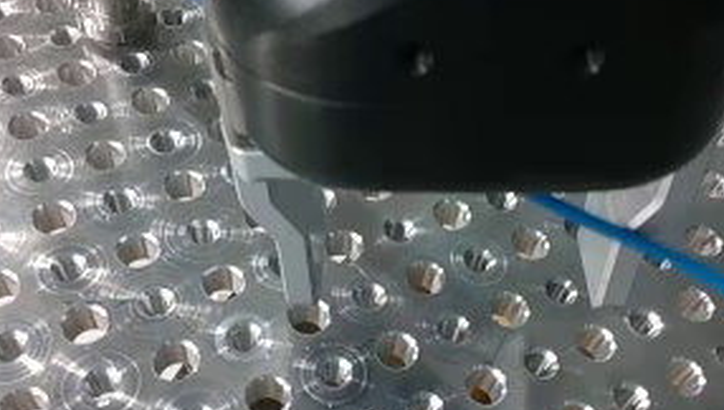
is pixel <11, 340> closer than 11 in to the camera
yes
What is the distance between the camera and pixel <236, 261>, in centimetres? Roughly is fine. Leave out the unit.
17
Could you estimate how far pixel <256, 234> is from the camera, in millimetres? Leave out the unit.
176
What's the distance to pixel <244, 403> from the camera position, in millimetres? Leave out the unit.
151
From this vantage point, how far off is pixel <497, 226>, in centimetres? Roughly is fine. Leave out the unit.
18
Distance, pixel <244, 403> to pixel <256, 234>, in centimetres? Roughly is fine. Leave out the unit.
4
